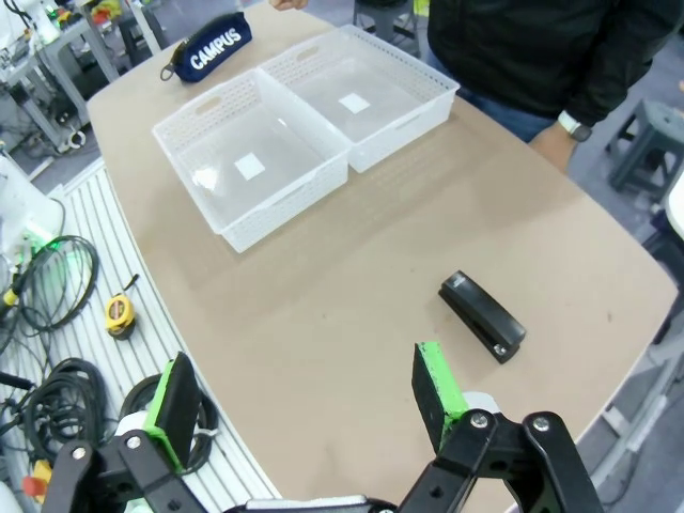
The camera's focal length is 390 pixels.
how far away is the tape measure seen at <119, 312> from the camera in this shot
62.2 cm
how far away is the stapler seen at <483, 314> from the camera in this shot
40.5 cm
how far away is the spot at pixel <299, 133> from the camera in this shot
60.7 cm
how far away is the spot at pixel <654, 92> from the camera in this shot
182.3 cm
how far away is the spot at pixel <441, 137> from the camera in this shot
58.9 cm
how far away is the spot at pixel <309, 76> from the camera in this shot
68.4 cm
